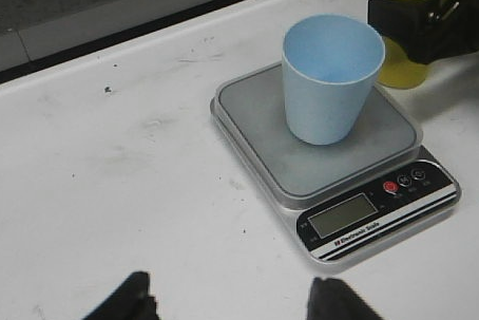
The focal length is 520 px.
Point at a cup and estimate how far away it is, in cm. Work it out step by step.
Pixel: (331, 52)
Endpoints: (333, 14), (333, 143)
Size in pixels = 143 − 14 = 129 px
Real size ≈ 10.0 cm
Distance = focal length × real size ÷ size in pixels = 520 × 10.0 ÷ 129 = 40.3 cm
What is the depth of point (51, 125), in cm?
50.0
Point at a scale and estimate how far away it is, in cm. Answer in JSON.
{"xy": [350, 196], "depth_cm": 42.4}
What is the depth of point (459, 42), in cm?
42.2
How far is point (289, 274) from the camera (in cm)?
40.8
